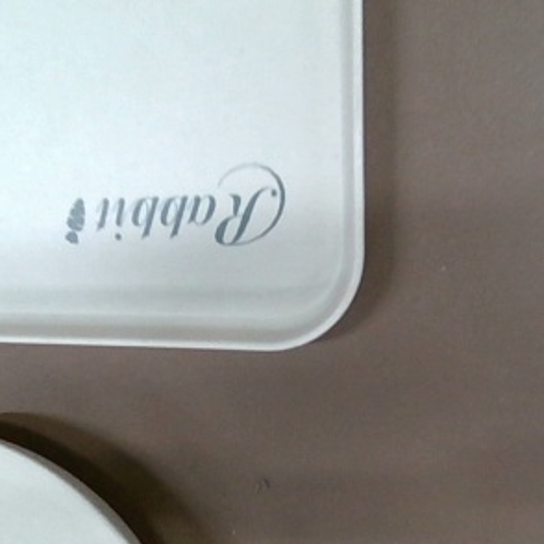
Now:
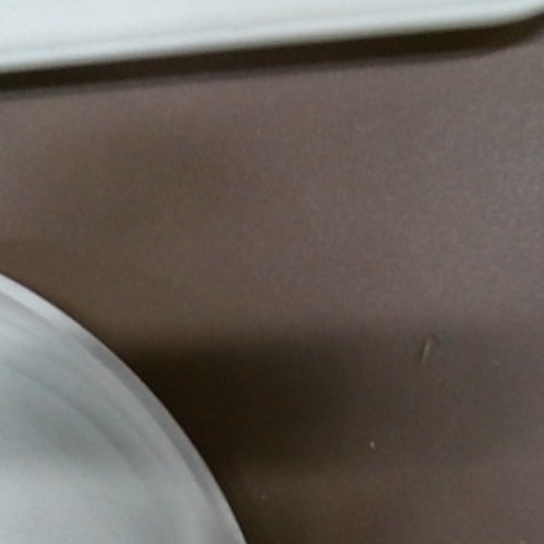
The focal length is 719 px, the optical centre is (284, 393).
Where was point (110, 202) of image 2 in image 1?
[91, 401]
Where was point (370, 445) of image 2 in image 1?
[234, 533]
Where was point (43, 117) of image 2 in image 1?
[52, 353]
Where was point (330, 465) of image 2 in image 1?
[214, 541]
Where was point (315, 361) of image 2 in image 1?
[203, 490]
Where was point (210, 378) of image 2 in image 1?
[150, 494]
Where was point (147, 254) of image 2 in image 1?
[113, 429]
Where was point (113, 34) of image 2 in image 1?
[86, 320]
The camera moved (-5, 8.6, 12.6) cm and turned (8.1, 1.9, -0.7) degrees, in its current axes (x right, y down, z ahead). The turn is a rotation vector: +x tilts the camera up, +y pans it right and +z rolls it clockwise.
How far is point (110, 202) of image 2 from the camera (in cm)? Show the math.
Same point in image 1: (91, 401)
Lens distortion: small
With the camera's turn undone = (91, 401) rotated by (-8.1, -1.9, 0.7) degrees = (62, 502)
Shift in y = 502 - 202 = 300 px
Pixels from centre = 502 - 393 = 109 px
Depth = (focal length × move down - pixels from centre × move ahead) / shift = (719 × 8.6 - 109 × 12.6) / 300 = (6183.4 - 1373.4) / 300 = 4810 / 300 = 16.0 cm
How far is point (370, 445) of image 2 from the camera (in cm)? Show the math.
Same point in image 1: (234, 533)
Lens distortion: small
With the camera's turn undone = (234, 533) rotated by (-8.1, -1.9, 0.7) degrees = (205, 642)
Shift in y = 642 - 445 = 197 px
Pixels from centre = 642 - 393 = 249 px
Depth = (focal length × move down - pixels from centre × move ahead) / shift = (719 × 8.6 - 249 × 12.6) / 197 = (6183.4 - 3137.4) / 197 = 3046 / 197 = 15.5 cm
